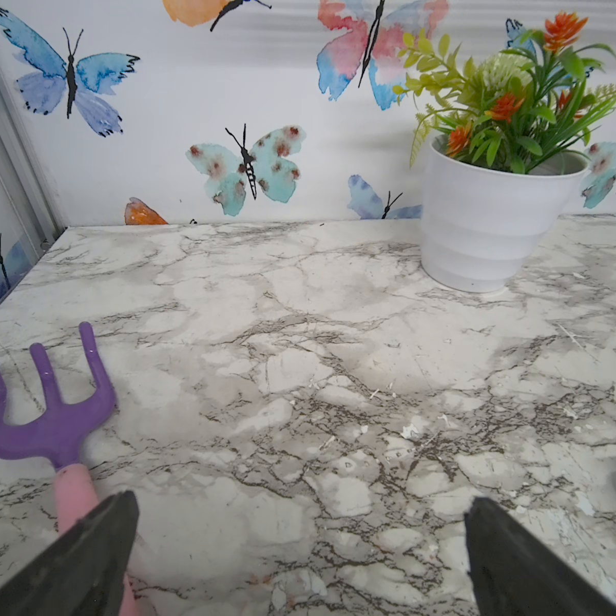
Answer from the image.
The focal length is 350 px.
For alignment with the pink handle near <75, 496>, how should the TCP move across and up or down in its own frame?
left 0.119 meters, down 0.079 meters

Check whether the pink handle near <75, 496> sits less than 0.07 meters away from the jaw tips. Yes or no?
no

